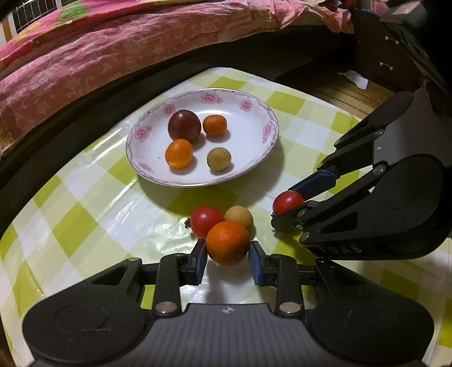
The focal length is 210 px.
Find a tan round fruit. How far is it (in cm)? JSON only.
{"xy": [239, 216], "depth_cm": 18.2}
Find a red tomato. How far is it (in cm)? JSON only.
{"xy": [206, 220], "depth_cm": 17.5}
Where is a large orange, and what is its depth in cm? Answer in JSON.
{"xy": [227, 242], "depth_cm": 14.1}
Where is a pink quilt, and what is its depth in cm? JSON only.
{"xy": [112, 42], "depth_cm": 23.1}
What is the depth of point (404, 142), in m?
0.082
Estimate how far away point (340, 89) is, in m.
0.895
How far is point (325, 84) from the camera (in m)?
0.923
